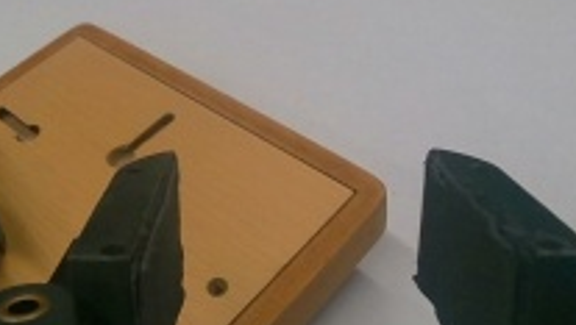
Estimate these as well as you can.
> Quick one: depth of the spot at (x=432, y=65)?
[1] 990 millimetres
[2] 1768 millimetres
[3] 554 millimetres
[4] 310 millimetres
4
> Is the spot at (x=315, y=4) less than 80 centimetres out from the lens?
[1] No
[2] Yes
2
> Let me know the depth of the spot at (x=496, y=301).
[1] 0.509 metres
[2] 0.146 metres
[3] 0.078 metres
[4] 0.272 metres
3
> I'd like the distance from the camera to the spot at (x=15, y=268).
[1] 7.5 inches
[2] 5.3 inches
1
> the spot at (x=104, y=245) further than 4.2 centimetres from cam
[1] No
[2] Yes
2
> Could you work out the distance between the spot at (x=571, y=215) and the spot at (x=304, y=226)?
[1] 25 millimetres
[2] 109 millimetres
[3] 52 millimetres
2
